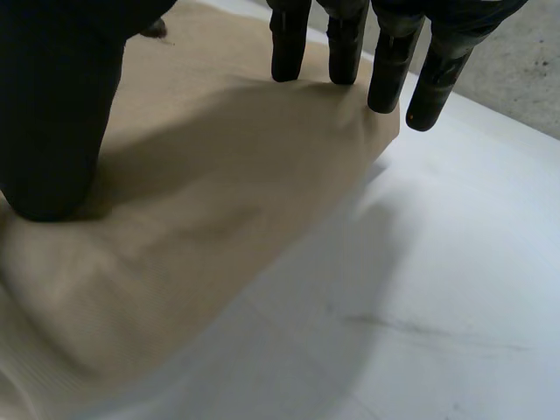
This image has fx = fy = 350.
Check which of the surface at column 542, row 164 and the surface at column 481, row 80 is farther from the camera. The surface at column 481, row 80 sits farther back.
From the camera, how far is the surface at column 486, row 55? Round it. The depth is 50 cm.
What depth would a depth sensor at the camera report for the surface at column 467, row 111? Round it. The depth is 45 cm.
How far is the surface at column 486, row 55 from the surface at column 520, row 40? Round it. 4 cm
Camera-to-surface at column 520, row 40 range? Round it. 47 cm from the camera.
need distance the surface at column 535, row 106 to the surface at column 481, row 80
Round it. Straight line: 8 cm.
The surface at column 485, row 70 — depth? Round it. Around 51 cm.
